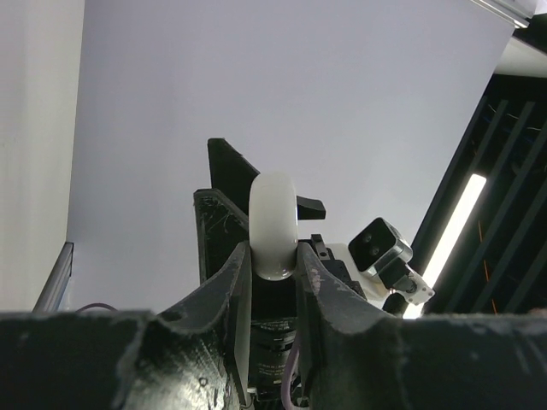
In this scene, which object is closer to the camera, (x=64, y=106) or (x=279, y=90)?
(x=64, y=106)

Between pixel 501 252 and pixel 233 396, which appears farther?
pixel 501 252

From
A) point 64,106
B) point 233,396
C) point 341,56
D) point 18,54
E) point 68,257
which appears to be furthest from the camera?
point 341,56

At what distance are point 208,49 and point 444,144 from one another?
0.67 m

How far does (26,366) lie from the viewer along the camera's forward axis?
3.1cm

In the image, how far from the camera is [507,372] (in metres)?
0.03

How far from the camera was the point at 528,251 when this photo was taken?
1.84m

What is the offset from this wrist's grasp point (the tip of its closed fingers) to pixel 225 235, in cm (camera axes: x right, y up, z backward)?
(-2.7, 0.2, -3.5)

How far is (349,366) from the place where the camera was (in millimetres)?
47

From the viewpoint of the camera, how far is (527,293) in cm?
180.3

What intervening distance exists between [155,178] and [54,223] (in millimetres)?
220

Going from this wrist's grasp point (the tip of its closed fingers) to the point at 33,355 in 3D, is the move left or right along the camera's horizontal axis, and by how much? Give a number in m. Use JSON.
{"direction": "left", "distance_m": 0.021}

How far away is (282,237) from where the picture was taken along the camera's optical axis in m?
0.13

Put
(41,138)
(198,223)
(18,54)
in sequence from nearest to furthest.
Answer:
(198,223) → (18,54) → (41,138)

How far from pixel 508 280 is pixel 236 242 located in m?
2.22

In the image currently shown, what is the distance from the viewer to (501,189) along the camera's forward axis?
6.385 feet

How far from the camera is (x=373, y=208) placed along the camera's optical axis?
91.6 cm

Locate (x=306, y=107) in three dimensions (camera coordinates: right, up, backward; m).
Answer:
(0.061, 0.214, -0.734)

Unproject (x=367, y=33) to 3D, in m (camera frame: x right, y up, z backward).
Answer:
(0.191, 0.367, -0.710)

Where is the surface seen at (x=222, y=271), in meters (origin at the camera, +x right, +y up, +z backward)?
(-0.018, -0.021, -0.105)

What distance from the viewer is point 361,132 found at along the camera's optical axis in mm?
806

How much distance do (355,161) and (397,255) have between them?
1.963 ft

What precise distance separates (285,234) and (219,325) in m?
0.07

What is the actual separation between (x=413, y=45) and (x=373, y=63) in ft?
0.35

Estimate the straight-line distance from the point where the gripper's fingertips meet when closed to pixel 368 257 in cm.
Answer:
14.6

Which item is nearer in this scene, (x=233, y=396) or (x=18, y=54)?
(x=233, y=396)

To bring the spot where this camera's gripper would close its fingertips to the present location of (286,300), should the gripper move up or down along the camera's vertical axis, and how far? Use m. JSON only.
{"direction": "down", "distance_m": 0.041}
